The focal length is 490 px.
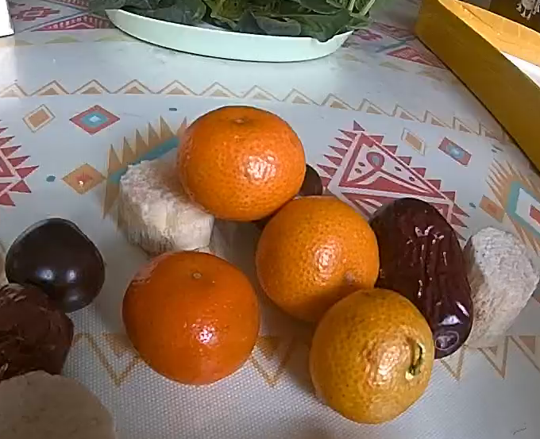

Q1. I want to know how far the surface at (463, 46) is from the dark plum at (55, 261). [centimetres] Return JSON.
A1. {"result_cm": 33.2}

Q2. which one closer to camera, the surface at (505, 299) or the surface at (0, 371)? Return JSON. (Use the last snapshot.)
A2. {"result": "surface at (0, 371)"}

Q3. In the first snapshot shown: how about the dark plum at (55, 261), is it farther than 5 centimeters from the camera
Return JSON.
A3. {"result": true}

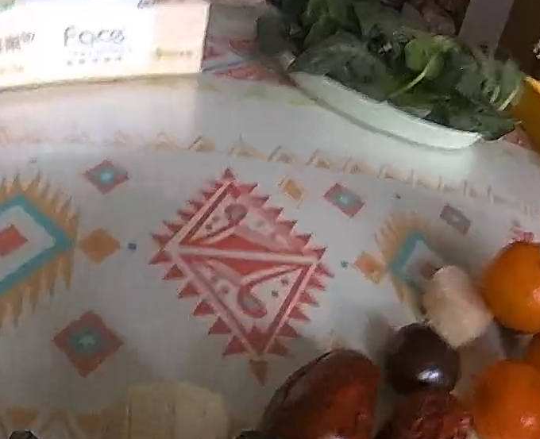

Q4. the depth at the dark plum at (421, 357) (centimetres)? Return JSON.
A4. {"result_cm": 15.2}

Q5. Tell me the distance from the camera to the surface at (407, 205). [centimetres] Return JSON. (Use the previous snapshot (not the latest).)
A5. {"result_cm": 15.2}

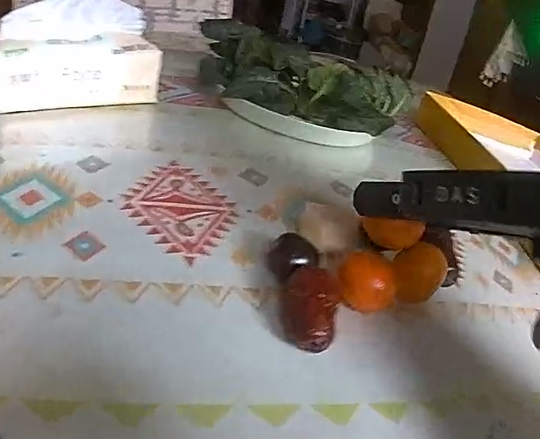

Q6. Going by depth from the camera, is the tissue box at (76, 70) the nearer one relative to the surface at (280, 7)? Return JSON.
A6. {"result": true}

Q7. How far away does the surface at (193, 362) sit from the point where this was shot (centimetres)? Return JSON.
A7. {"result_cm": 20.5}

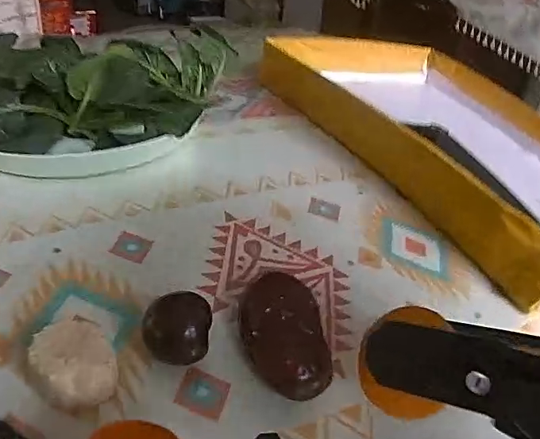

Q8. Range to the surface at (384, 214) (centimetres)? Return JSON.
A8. {"result_cm": 29.6}

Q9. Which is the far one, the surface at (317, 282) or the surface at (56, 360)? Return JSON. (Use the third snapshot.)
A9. {"result": "surface at (317, 282)"}

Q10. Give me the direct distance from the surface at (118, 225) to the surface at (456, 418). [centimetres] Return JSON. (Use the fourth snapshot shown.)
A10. {"result_cm": 18.7}

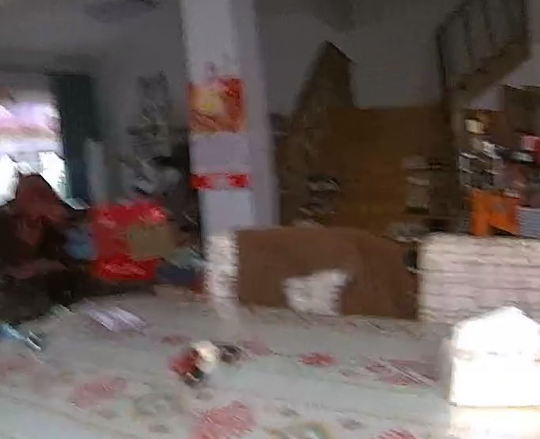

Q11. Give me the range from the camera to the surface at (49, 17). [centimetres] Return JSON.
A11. {"result_cm": 520.4}

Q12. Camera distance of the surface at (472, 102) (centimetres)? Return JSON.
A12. {"result_cm": 456.8}

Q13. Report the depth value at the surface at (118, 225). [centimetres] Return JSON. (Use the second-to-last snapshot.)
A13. {"result_cm": 24.4}

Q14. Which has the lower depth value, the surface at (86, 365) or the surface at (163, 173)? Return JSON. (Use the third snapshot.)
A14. {"result": "surface at (86, 365)"}

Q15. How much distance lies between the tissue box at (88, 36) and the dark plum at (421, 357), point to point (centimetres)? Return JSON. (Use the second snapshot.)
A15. {"result_cm": 23.1}

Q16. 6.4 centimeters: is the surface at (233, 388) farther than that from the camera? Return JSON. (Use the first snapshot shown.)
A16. {"result": true}

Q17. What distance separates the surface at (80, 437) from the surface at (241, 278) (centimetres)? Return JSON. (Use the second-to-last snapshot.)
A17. {"result_cm": 10.6}

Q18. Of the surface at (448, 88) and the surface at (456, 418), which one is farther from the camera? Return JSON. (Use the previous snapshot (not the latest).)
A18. {"result": "surface at (448, 88)"}

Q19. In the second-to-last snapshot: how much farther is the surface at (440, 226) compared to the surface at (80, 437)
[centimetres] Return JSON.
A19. {"result_cm": 14.7}

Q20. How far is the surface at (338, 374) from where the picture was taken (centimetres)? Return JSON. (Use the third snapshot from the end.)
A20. {"result_cm": 22.5}

